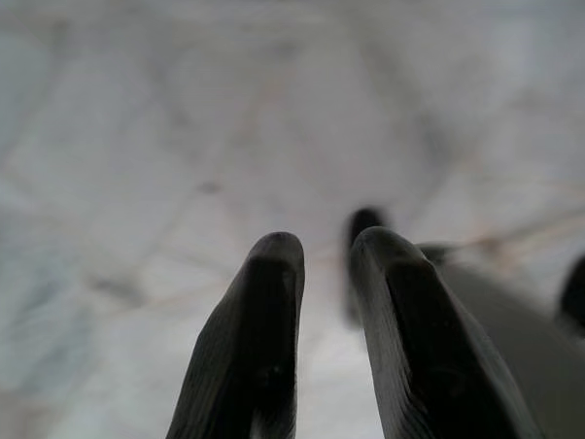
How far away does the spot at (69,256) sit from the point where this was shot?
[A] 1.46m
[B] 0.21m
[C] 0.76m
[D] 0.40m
[C]

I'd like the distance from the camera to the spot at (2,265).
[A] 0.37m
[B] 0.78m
[B]

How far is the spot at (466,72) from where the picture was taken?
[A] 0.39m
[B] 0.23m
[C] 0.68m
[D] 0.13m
[C]

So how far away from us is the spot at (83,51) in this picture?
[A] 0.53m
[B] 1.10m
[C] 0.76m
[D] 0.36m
[C]

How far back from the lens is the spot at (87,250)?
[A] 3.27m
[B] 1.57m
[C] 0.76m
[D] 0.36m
[C]

